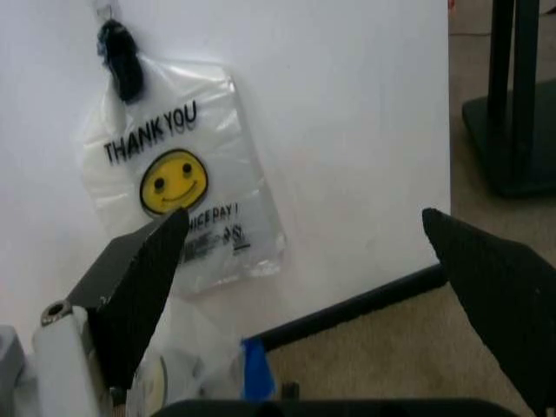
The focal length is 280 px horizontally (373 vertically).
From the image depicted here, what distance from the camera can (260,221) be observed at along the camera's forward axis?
546mm

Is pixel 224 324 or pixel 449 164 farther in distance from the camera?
pixel 224 324

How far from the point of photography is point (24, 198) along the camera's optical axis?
53.7cm

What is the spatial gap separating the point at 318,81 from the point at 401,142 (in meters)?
0.189

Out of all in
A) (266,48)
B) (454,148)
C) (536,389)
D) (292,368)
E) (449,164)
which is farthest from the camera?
(454,148)

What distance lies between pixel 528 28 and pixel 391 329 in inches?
25.20

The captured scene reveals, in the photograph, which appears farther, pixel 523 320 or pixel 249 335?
pixel 249 335

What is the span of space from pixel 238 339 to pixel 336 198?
367 mm

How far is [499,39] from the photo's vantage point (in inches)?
34.05

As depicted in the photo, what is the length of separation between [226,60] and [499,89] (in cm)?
93.0

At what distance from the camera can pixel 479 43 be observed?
4.981ft

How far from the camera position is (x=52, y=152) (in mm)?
507

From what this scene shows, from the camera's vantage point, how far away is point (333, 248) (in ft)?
2.048

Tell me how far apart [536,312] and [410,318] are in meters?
0.663

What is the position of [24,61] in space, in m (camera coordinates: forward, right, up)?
(0.449, -0.404, 0.180)

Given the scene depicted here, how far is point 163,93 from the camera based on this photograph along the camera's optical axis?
46.4cm

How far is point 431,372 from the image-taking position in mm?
572

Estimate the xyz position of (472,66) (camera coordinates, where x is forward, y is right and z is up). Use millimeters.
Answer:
(1367, 961, 530)

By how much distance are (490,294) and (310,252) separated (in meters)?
0.541

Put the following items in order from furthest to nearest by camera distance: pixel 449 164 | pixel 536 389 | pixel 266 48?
pixel 449 164 → pixel 266 48 → pixel 536 389

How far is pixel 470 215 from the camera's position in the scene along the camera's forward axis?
794mm

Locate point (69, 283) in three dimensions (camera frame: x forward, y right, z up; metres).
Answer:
(0.615, -0.455, -0.121)
